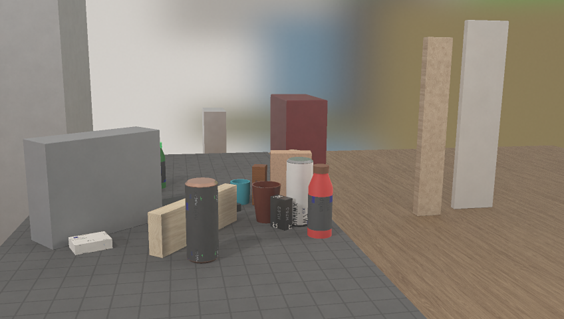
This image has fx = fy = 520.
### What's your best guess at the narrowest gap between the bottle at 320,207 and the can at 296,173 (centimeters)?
around 2.8 centimeters

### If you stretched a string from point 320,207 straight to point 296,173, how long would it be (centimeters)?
around 9.3 centimeters

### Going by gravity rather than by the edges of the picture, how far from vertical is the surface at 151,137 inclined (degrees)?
around 0°

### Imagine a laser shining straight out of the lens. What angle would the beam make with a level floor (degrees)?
around 11°

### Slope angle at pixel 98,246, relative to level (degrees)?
around 90°

